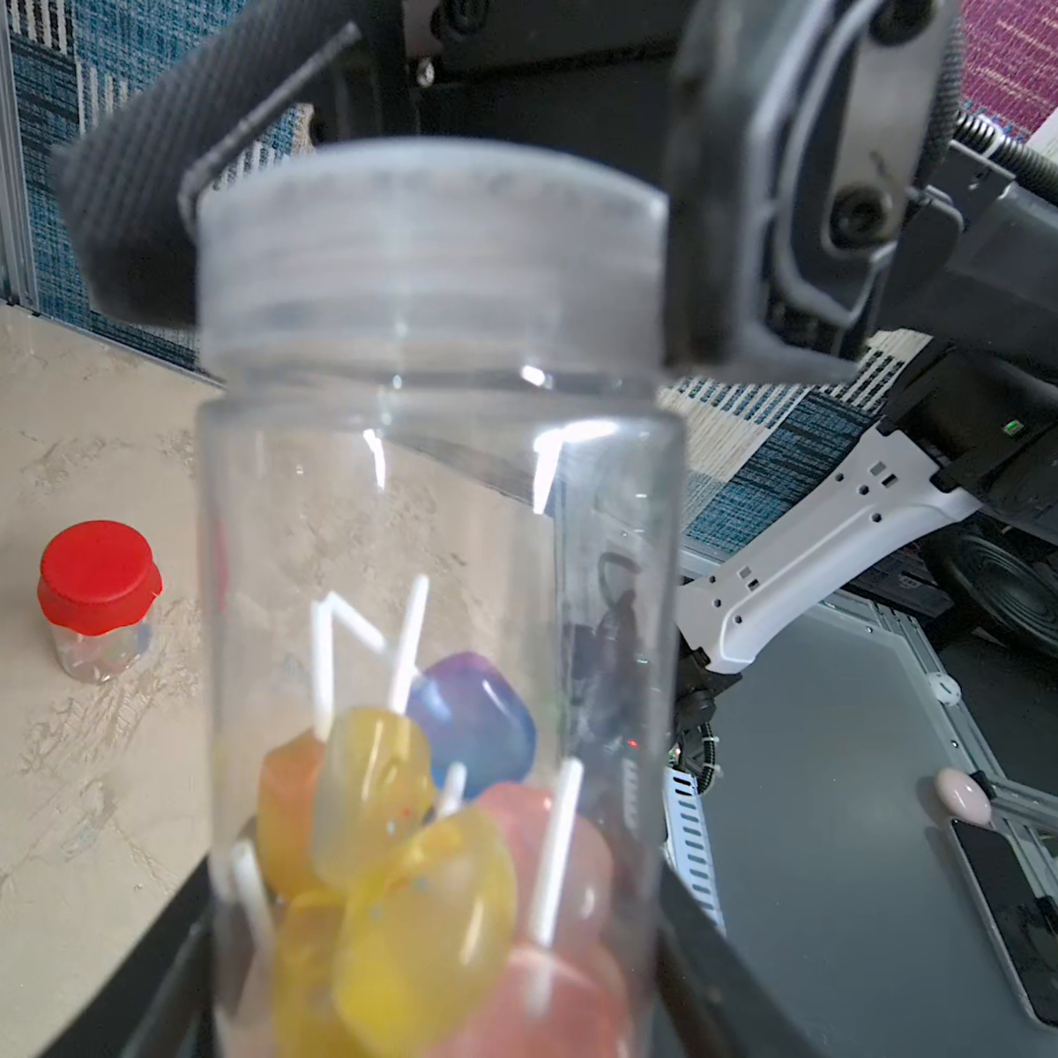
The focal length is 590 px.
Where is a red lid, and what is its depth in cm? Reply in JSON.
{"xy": [100, 582], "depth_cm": 37.8}
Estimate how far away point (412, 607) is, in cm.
6.2
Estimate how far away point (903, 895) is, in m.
0.543
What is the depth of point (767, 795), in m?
0.567
